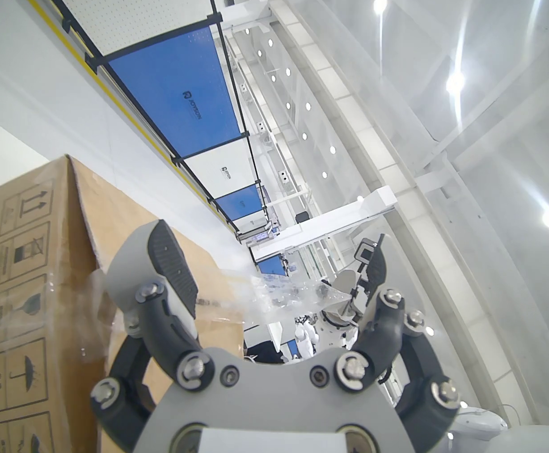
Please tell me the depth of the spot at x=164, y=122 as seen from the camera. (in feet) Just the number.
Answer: 7.8
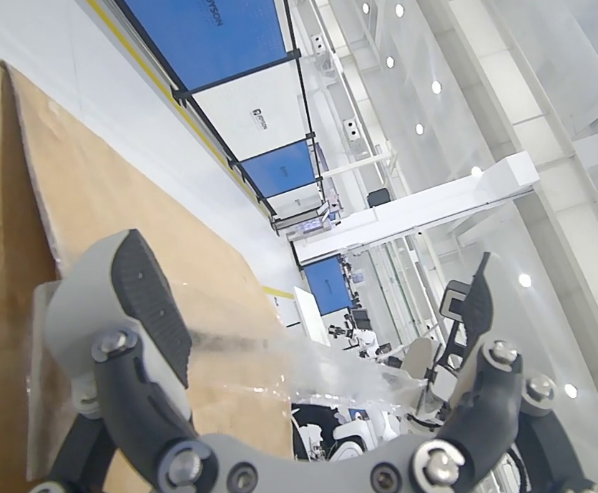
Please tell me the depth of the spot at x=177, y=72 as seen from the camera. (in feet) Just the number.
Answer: 8.8
